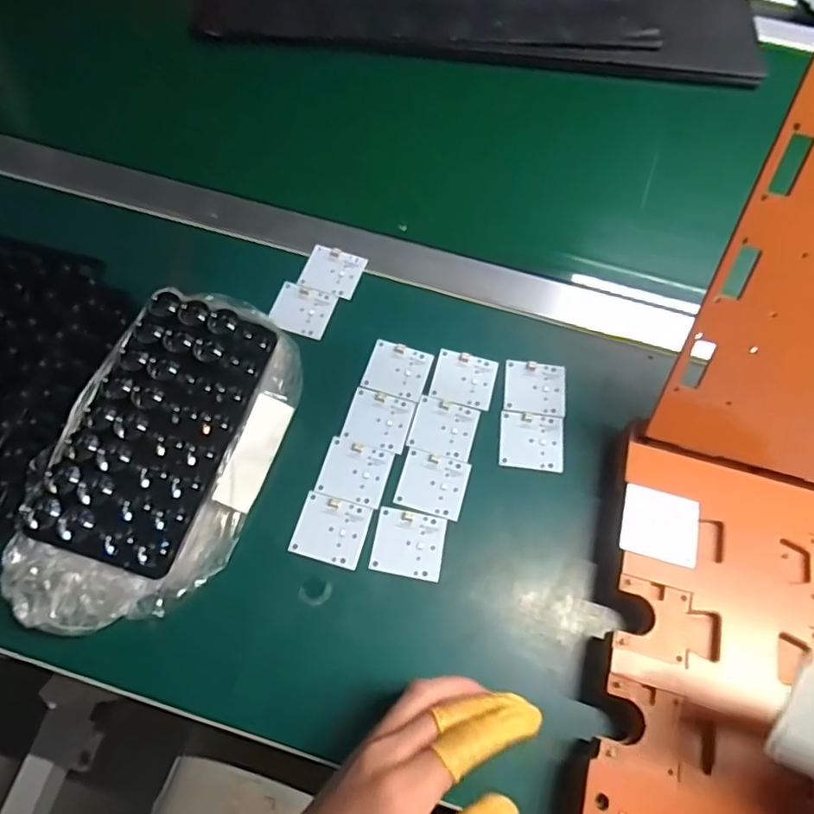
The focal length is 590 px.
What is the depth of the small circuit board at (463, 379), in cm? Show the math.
Opposite edges: (434, 371), (494, 387)
True size ≈ 4.9 cm
Size in pixels = √((494 - 434)² + (387 - 371)²) = 62 px
Depth = focal length × true size / size in pixels = 590 × 4.9 / 62 = 46.6 cm
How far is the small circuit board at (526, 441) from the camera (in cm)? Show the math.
Opposite edges: (499, 441), (563, 441)
True size ≈ 4.8 cm
Size in pixels = 563 - 499 = 64 px
Depth = focal length × true size / size in pixels = 590 × 4.8 / 64 = 44.2 cm
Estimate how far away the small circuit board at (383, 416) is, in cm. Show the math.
Opposite edges: (347, 412), (408, 431)
True size ≈ 4.8 cm
Size in pixels = √((408 - 347)² + (431 - 412)²) = 64 px
Depth = focal length × true size / size in pixels = 590 × 4.8 / 64 = 44.2 cm
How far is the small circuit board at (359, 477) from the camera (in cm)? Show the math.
Opposite edges: (323, 463), (386, 483)
True size ≈ 4.8 cm
Size in pixels = √((386 - 323)² + (483 - 463)²) = 66 px
Depth = focal length × true size / size in pixels = 590 × 4.8 / 66 = 42.9 cm
